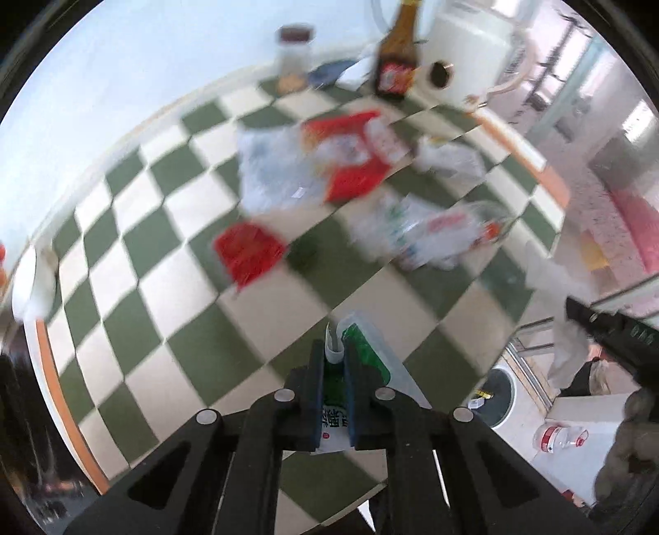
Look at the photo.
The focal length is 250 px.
pixel (373, 130) camera distance ... 33 centimeters
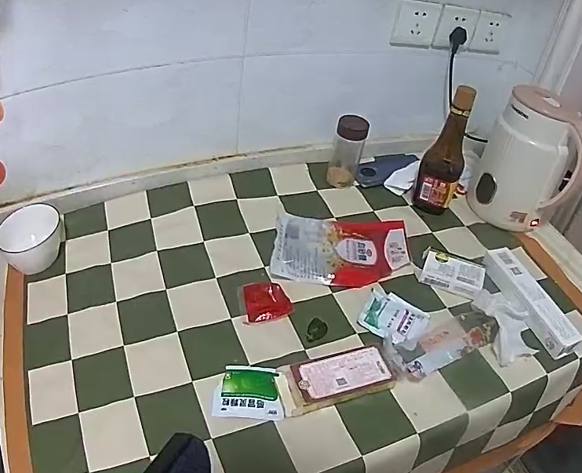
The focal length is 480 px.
pixel (234, 321) camera distance ... 62 centimeters
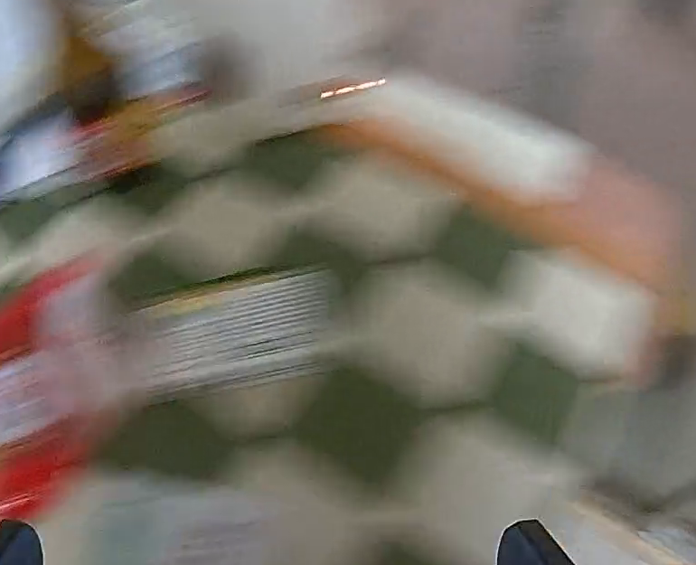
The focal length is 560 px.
pixel (681, 418) camera distance ... 74 centimeters
